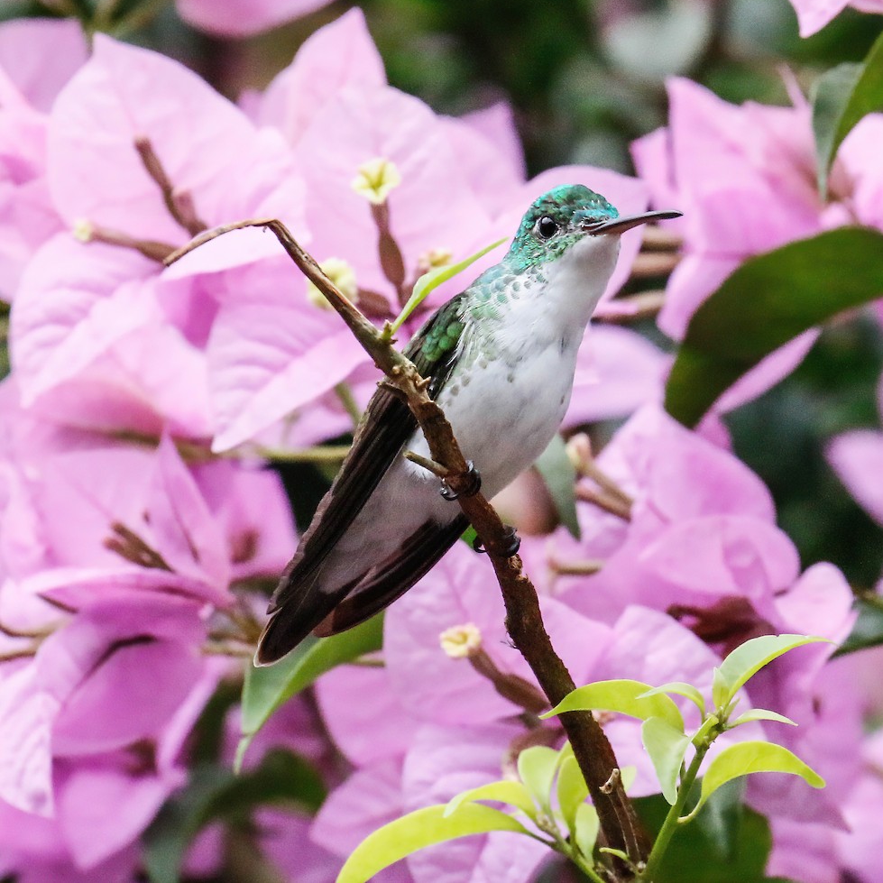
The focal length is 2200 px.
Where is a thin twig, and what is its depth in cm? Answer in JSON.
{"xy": [492, 534], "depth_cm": 27.7}
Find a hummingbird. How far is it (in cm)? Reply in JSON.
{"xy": [482, 409], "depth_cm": 31.3}
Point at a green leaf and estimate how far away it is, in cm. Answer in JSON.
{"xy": [786, 307], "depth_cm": 39.2}
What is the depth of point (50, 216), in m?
0.392
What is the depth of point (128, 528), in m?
0.378
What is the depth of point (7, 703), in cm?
36.3
